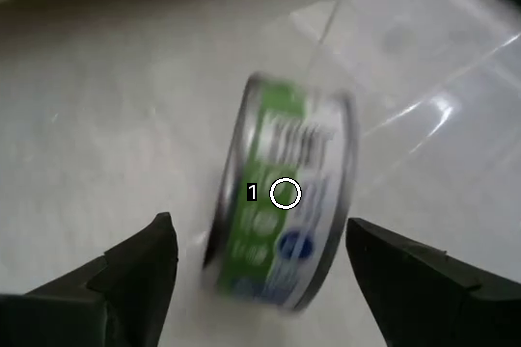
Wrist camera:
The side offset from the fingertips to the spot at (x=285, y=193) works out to 4 millimetres right.
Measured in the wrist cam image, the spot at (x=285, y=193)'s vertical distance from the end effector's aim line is 19 millimetres up.
